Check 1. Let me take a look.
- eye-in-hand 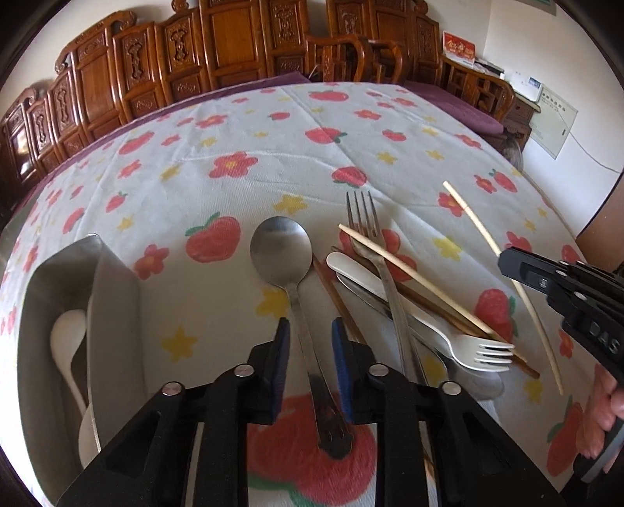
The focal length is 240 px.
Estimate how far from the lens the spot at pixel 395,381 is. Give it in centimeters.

6.9 cm.

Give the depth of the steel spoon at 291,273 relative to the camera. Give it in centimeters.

16.6 cm.

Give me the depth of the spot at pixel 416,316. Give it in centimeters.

14.6 cm.

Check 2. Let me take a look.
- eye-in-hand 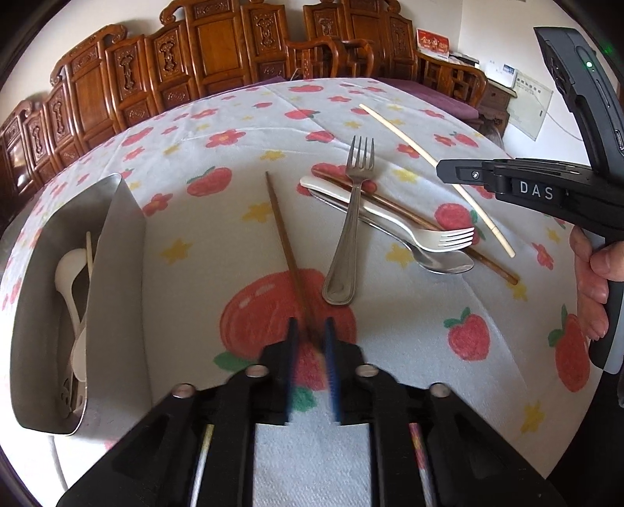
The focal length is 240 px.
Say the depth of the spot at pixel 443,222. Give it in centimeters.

18.2 cm.

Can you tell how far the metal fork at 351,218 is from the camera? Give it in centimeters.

17.6 cm.

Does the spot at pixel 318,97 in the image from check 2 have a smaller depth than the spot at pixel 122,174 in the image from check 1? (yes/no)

No.

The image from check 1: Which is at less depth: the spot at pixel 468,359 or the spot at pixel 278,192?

The spot at pixel 468,359.

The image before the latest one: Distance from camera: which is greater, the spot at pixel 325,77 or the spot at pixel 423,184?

The spot at pixel 325,77.

